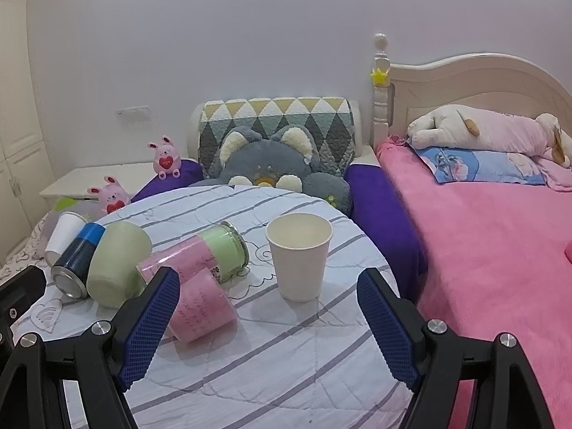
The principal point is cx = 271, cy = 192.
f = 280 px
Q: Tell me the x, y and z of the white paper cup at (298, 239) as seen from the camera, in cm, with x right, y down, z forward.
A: (3.6, 4.5, 31.5)
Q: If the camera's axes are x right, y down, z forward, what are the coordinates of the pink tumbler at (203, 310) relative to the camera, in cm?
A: (-6.2, 10.8, 25.0)
